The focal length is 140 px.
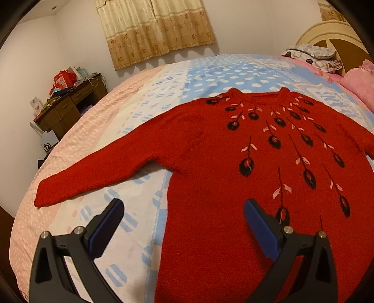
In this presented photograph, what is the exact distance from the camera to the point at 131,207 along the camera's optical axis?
17.3 centimetres

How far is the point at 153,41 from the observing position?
4.717ft

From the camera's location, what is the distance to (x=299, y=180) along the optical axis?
12.9 cm

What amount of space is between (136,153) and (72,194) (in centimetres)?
15.7

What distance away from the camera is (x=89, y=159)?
0.275m

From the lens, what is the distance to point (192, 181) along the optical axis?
0.171 metres

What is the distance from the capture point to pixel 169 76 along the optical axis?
2.092ft

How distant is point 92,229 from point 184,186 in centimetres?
11.9

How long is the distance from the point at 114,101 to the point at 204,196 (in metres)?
0.547

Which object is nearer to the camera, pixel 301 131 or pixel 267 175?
pixel 267 175

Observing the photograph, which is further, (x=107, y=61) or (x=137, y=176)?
(x=107, y=61)

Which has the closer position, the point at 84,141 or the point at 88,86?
the point at 84,141

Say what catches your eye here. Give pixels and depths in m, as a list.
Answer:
- bed [117,121]: 0.384 m

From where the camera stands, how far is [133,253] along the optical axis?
0.421 feet

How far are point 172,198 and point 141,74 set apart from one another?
3.649 feet

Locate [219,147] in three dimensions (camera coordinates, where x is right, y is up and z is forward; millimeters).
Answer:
(53, 17, 201)

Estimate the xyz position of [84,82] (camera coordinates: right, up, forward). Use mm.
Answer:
(-1398, 1100, 1466)

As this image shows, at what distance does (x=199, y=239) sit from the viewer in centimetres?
12.2
